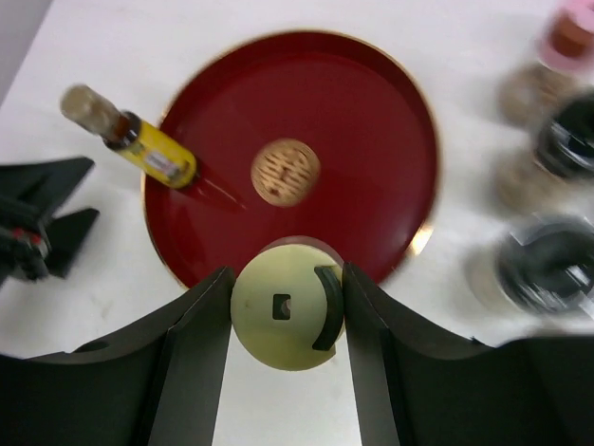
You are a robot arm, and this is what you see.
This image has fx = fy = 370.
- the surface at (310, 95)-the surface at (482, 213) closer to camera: the surface at (482, 213)
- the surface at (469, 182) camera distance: 0.34 m
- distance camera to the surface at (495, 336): 0.31 m
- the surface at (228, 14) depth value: 0.45 m
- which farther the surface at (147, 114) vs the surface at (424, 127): the surface at (147, 114)
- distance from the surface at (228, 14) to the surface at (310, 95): 0.16 m
